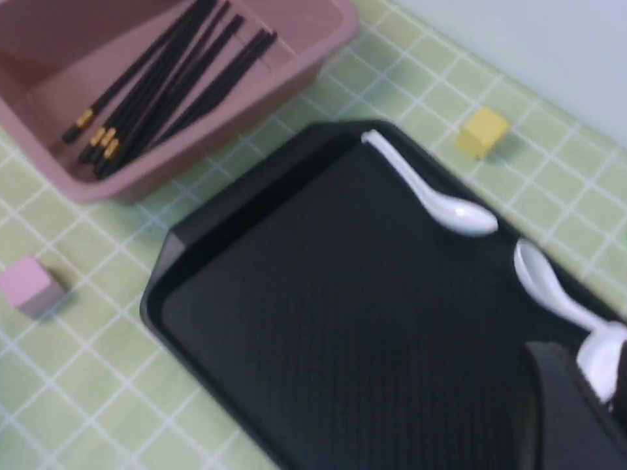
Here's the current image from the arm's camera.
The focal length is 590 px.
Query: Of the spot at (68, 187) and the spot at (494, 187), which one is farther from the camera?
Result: The spot at (494, 187), by depth.
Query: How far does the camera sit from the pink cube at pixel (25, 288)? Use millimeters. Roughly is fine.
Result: Around 486 millimetres.
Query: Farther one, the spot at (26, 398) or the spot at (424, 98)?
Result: I think the spot at (424, 98).
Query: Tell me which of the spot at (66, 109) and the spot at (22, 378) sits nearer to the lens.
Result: Looks like the spot at (22, 378).
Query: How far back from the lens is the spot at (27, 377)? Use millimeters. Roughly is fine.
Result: That's 491 millimetres.
